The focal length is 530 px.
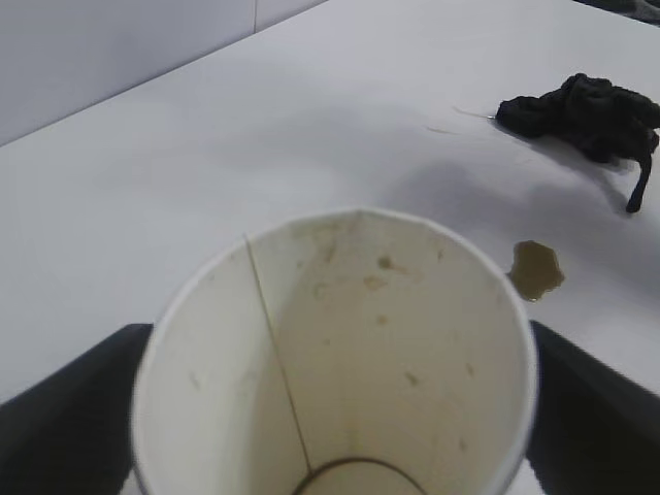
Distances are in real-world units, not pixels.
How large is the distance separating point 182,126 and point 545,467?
1.054ft

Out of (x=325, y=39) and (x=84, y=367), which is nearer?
(x=84, y=367)

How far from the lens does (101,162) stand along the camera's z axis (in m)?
0.329

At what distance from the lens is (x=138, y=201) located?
31.0 cm

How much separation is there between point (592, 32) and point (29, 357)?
1.929 ft

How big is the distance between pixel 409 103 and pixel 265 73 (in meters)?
0.117

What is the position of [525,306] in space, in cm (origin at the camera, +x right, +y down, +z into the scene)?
(10.0, 3.9, 28.3)

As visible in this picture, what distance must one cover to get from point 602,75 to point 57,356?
18.99 inches

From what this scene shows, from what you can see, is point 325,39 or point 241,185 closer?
point 241,185

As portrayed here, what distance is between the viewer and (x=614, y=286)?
0.984 ft

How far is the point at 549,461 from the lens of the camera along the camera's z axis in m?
0.104

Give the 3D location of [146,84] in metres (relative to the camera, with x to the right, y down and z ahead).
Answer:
(-0.139, -0.109, 0.391)

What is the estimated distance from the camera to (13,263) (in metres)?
0.270

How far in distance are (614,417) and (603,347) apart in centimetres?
21.1

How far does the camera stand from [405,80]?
44.0 centimetres

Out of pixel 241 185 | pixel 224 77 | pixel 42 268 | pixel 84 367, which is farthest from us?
pixel 224 77

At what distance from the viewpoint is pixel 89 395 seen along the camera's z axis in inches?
3.55

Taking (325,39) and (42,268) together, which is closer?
(42,268)

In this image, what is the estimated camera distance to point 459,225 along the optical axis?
322 mm

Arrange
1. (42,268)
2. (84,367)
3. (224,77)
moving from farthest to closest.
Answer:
(224,77) > (42,268) > (84,367)

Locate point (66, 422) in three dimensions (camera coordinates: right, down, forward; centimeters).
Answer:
(-4.2, 2.9, 8.3)

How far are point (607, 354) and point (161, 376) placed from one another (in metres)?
0.242

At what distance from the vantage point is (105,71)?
0.351 metres
